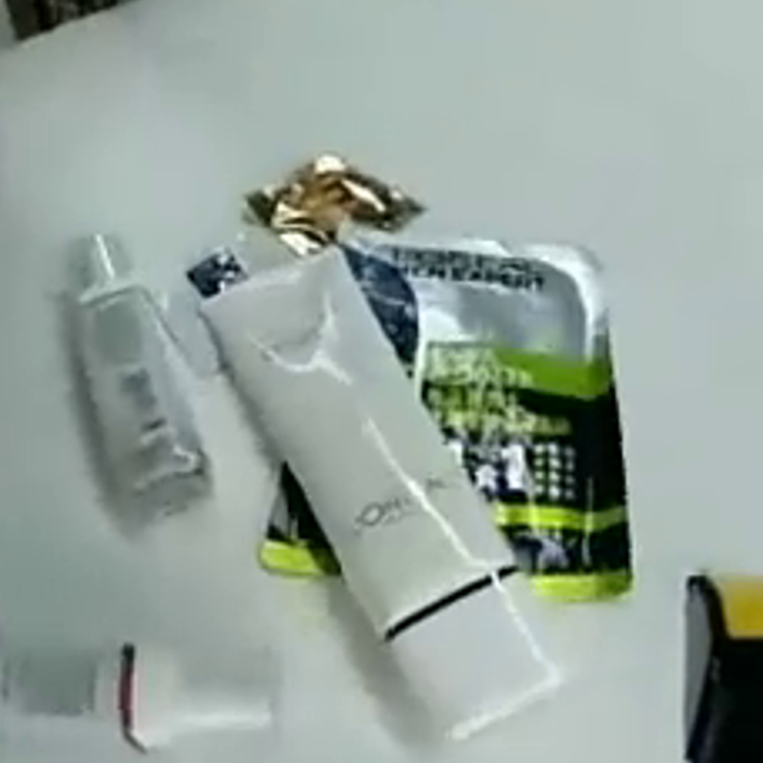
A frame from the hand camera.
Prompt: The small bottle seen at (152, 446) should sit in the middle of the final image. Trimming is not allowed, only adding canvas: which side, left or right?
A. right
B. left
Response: B.

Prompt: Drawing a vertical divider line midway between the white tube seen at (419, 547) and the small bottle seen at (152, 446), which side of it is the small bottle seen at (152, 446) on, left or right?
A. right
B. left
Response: B.

